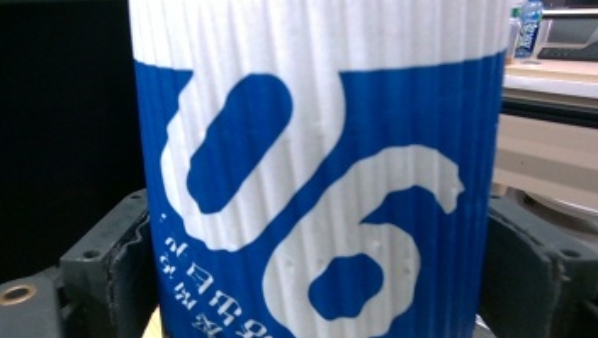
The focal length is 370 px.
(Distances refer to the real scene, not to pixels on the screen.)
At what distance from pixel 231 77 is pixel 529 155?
1.491m

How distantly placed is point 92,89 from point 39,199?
1.233 feet

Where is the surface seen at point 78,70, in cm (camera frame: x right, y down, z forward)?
(-64.9, -29.1, 105.8)

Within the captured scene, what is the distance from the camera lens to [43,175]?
1.070 metres

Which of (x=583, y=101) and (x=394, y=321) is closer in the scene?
(x=394, y=321)

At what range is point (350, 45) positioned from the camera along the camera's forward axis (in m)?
0.047

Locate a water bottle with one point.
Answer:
[527,24]

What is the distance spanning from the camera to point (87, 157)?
3.787 ft

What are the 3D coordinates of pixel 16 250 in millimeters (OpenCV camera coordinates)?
(-867, 249, 1068)

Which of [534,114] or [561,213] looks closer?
[534,114]

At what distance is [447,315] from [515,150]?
1462 mm

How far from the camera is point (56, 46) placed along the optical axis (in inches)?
39.13

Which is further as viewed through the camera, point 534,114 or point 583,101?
point 583,101

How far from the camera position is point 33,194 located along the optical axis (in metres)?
1.063

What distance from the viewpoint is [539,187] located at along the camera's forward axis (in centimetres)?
131.8

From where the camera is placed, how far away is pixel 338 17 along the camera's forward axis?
4.6 cm

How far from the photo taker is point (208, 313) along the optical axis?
6.1 centimetres
